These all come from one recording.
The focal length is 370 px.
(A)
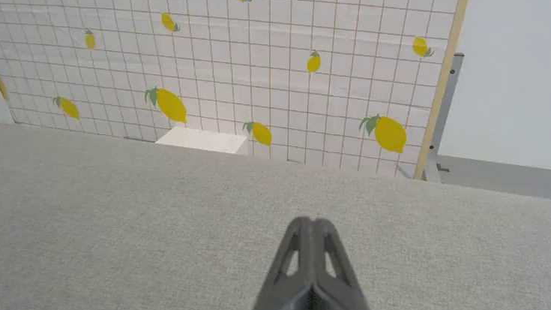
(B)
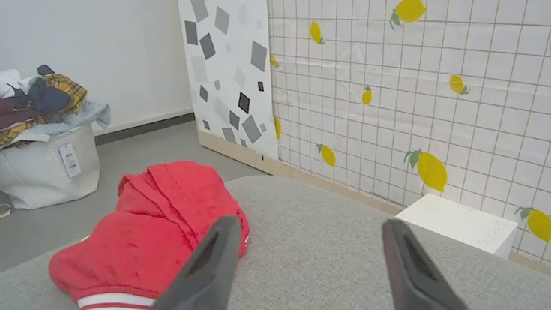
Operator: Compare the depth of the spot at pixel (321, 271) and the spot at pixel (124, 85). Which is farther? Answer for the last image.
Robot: spot at pixel (124, 85)
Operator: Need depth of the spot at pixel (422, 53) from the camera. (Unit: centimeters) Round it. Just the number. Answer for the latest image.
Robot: 85
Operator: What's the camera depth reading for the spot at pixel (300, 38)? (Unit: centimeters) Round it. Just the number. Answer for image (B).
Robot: 112
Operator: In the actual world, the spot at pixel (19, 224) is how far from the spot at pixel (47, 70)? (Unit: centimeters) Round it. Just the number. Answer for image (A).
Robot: 94
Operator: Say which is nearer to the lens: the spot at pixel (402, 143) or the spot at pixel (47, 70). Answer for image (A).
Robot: spot at pixel (402, 143)
